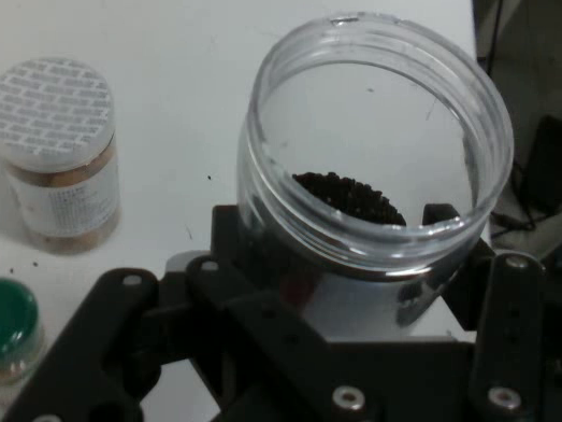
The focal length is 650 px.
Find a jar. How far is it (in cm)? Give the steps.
Position in the image: (49, 107)
Edge pixels: (4, 159), (115, 150)
Apparent size = √((115 − 4)² + (159 − 150)²) = 111 px
Actual size ≈ 5.7 cm
Depth = focal length × actual size ÷ apparent size = 650 × 5.7 ÷ 111 = 33.4 cm
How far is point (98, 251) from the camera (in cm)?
42.1
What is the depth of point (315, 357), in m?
0.10
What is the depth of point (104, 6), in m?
0.53
